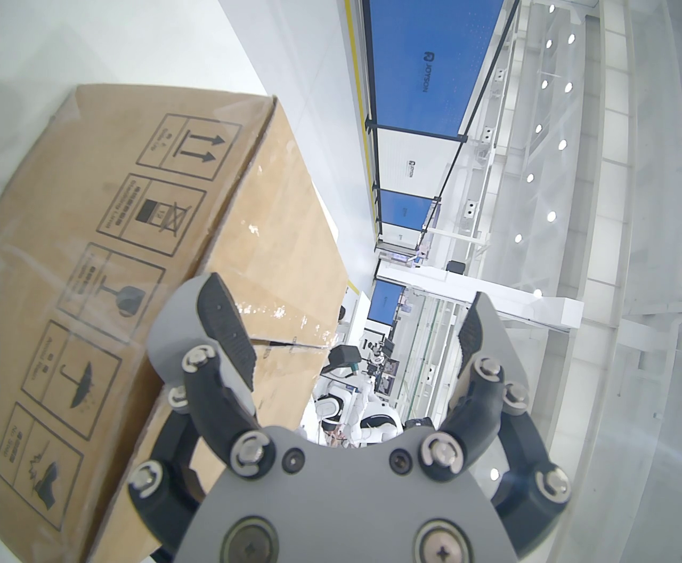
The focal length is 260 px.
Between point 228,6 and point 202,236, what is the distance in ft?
4.445

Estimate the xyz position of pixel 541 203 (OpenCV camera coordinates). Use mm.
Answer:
(3954, -1589, 5055)

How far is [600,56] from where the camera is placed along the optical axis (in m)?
3.995

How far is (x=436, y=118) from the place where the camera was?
2581 millimetres

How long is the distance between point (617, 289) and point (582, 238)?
3.277 feet

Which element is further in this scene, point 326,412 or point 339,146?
point 339,146

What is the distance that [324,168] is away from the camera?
7.347 feet

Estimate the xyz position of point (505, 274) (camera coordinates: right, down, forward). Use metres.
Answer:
(3.544, -0.164, 5.681)

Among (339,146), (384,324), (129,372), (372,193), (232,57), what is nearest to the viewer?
(129,372)

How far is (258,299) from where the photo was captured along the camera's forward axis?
147 millimetres

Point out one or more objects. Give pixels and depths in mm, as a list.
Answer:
- printed side panel [105,252]: 108 mm

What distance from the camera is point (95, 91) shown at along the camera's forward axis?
14.1 centimetres

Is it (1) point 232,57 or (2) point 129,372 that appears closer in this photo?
(2) point 129,372

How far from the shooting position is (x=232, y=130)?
0.382 feet

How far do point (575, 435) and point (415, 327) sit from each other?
12.567 ft

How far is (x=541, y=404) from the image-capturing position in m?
4.320

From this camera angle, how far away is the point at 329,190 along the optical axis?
8.297 feet

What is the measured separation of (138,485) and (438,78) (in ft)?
9.546
